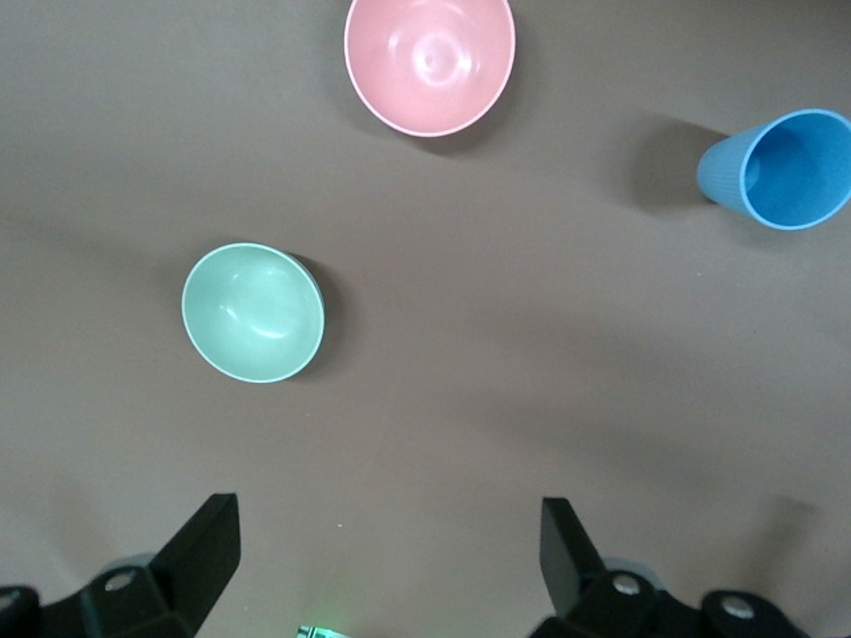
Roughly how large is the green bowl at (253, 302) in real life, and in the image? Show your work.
Actual span ~ 13.2 cm
Opposite edges: (182, 313), (323, 313)
Span in the image = 323 - 182 = 141 px
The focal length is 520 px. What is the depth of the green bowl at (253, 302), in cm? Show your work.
Depth = focal length * actual span / span in the image = 520 * 13.2 / 141 = 48.7 cm
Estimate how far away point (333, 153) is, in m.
0.484
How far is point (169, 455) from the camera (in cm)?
59.1
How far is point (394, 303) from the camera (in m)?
0.521
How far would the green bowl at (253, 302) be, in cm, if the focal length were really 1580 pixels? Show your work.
Depth = focal length * actual span / span in the image = 1580 * 13.2 / 141 = 147.9 cm
